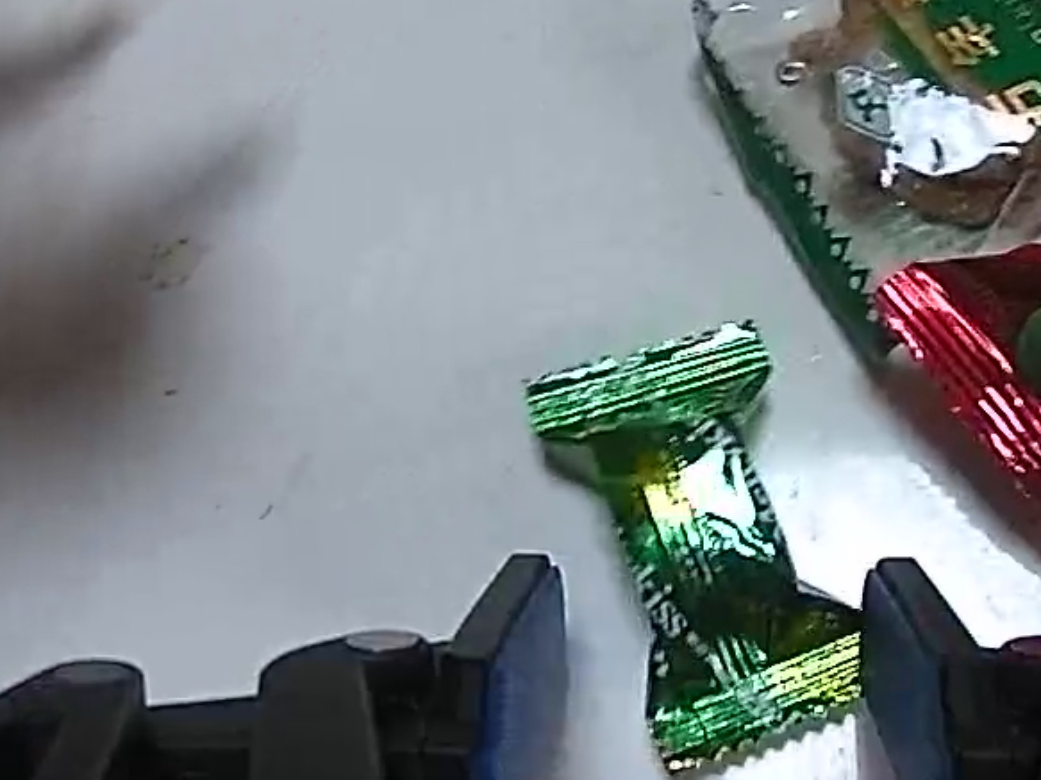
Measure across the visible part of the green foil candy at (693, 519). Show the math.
Physical size ≈ 5.7 cm
Opposite edges: (637, 352), (769, 739)
Size in the image = √((769 − 637)² + (739 − 352)²) = 409 px
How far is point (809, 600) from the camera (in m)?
0.173
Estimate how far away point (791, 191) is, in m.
0.199
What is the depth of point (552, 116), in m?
0.219
